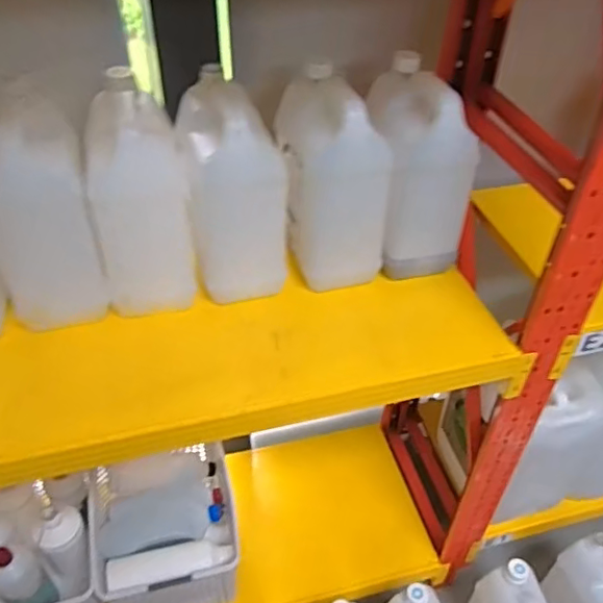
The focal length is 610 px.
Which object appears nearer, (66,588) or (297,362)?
(297,362)

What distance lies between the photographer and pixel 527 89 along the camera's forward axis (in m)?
1.310

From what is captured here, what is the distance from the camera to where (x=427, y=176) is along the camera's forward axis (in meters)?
0.874

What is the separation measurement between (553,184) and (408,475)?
0.870 meters

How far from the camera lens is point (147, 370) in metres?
0.854

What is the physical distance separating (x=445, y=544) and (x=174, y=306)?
0.813 m

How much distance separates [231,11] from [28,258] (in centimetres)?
52.0

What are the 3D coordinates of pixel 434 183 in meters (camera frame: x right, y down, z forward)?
(0.191, -0.167, 0.881)

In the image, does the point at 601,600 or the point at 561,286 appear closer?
the point at 561,286

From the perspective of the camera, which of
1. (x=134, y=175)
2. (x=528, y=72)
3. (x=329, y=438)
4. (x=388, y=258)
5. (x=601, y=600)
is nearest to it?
(x=134, y=175)

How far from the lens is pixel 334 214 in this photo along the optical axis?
0.896m

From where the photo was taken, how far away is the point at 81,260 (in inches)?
33.73

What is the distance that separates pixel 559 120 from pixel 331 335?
76.4 cm

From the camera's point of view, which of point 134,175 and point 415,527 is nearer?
point 134,175

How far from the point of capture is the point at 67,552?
3.928 ft

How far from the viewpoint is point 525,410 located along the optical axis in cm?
101.0

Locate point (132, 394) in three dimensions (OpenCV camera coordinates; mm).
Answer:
(-228, 126, 827)

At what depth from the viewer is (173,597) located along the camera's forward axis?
110.7 centimetres

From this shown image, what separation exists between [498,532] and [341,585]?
0.390 m

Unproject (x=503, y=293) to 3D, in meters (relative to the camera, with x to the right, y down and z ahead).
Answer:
(0.519, -0.020, 1.557)

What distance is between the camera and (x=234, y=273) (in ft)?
2.950

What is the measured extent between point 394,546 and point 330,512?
0.562 feet

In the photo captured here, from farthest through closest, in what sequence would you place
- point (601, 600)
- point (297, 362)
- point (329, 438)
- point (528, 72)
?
point (329, 438)
point (528, 72)
point (601, 600)
point (297, 362)
